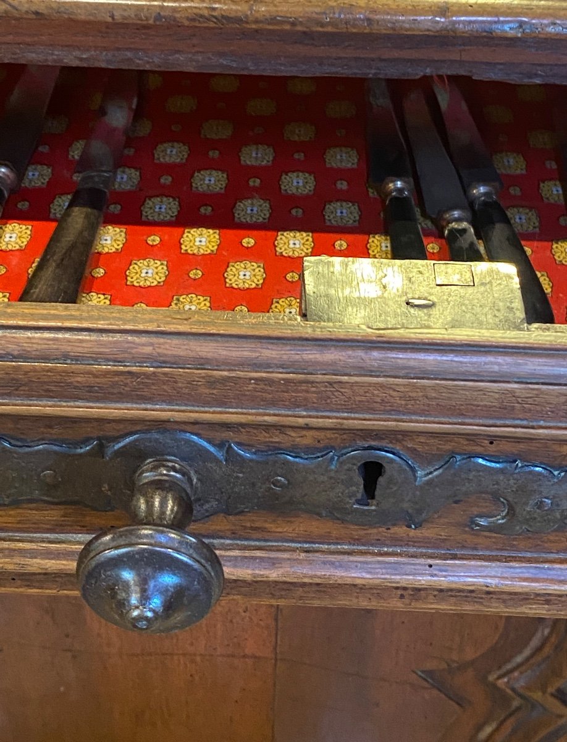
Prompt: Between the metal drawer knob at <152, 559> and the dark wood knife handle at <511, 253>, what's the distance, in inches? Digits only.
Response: 7.9

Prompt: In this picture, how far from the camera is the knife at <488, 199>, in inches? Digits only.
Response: 20.3

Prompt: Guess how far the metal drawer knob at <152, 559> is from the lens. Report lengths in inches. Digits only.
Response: 14.7

